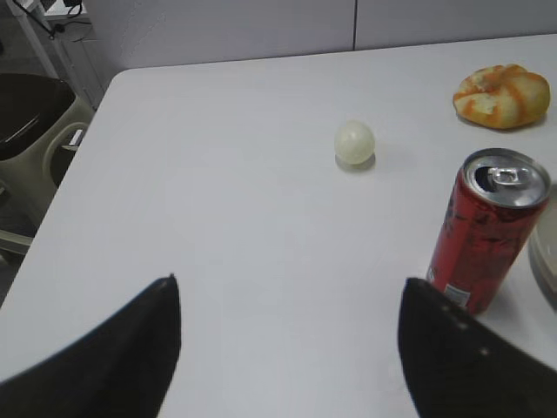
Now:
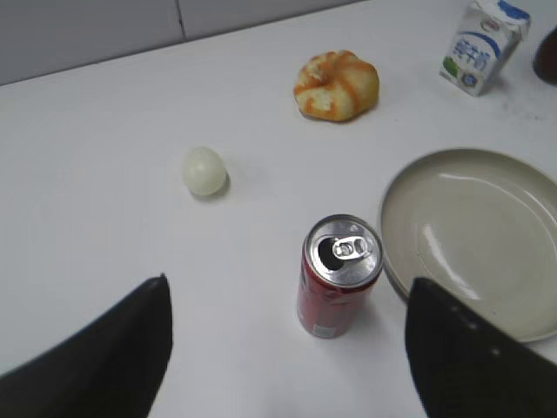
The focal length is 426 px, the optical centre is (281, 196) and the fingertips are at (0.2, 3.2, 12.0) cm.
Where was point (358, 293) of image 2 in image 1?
[515, 222]
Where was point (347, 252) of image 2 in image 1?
[508, 180]
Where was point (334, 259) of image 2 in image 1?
[492, 185]
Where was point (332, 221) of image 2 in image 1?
[494, 155]
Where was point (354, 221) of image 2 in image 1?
[519, 157]
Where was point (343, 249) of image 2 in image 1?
[504, 177]
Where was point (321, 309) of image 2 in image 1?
[463, 252]
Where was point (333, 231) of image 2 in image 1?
[494, 162]
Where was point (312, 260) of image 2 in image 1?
[467, 180]
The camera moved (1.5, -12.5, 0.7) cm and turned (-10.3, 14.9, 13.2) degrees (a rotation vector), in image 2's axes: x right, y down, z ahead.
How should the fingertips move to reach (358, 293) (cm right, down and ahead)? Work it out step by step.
Match in image 1: (515, 222)
Lens distortion: small
Corrected for the turn = (515, 222) rotated by (10.3, -14.9, -13.2) degrees = (381, 109)
Disparity in y = 109 - 293 = -184 px
Pixels from centre = 109 - 196 = -87 px
Depth = (focal length × move down - pixels from centre × move ahead) / disparity = (426 × (-12.5) - (-87) × 0.7) / (-184) = (-5325 - (-60.9)) / (-184) = -5264.1 / (-184) = 28.6 cm
Right of the camera = (x - centre x) × depth / focal length = (358 - 281) × 28.6 / 426 = 5.2 cm
Down from the camera = (y - centre y) × depth / focal length = (293 - 196) × 28.6 / 426 = 6.5 cm
From the fingertips = (right, down, depth) - fingertips = (5.2, 6.5, 28.6) - (0.2, 3.2, 12.0) = (5.0, 3.3, 16.6) cm
Would the fingertips close on that exact spot? no
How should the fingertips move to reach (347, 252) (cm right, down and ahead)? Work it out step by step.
Match in image 1: (508, 180)
Lens distortion: small
Corrected for the turn = (508, 180) rotated by (10.3, -14.9, -13.2) degrees = (369, 71)
Disparity in y = 71 - 252 = -181 px
Pixels from centre = 71 - 196 = -125 px
Depth = (focal length × move down - pixels from centre × move ahead) / disparity = (426 × (-12.5) - (-125) × 0.7) / (-181) = (-5325 - (-87.5)) / (-181) = -5237.5 / (-181) = 28.9 cm
Right of the camera = (x - centre x) × depth / focal length = (347 - 281) × 28.9 / 426 = 4.5 cm
Down from the camera = (y - centre y) × depth / focal length = (252 - 196) × 28.9 / 426 = 3.8 cm
From the fingertips = (right, down, depth) - fingertips = (4.5, 3.8, 28.9) - (0.2, 3.2, 12.0) = (4.3, 0.6, 16.9) cm
Would the fingertips close on that exact spot? no
